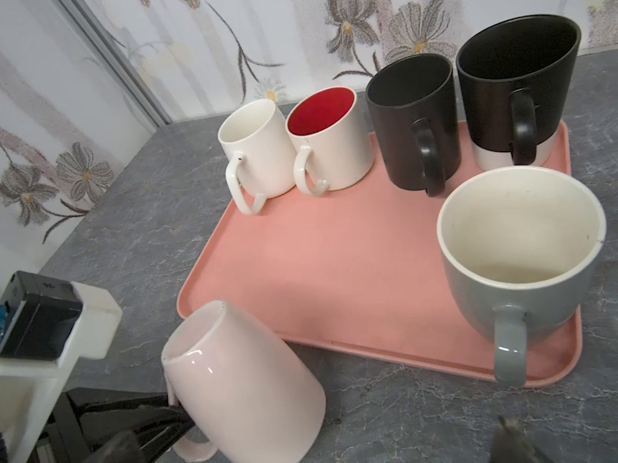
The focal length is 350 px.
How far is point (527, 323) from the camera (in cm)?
19.1
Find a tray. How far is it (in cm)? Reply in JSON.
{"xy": [316, 253], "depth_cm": 37.8}
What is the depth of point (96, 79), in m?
0.71
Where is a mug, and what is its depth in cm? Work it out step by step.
Position in the image: (245, 383)
Edge pixels: (165, 343), (302, 457)
Size in pixels = sqrt((302 - 165)**2 + (457 - 343)**2) = 178 px
Real size ~ 11.4 cm
Depth = focal length * real size / size in pixels = 350 * 11.4 / 178 = 22.4 cm
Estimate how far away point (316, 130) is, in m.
0.42
